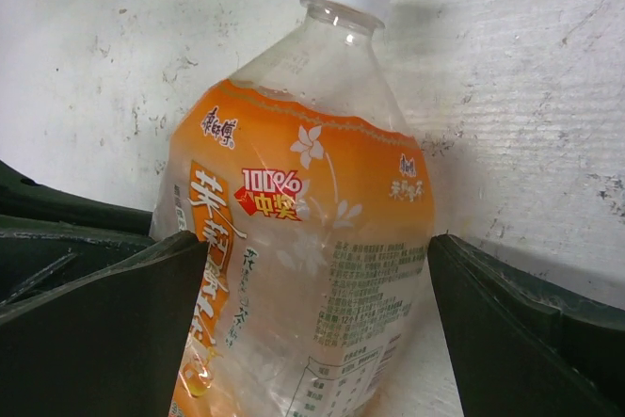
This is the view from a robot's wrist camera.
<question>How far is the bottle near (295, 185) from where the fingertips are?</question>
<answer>40 mm.</answer>
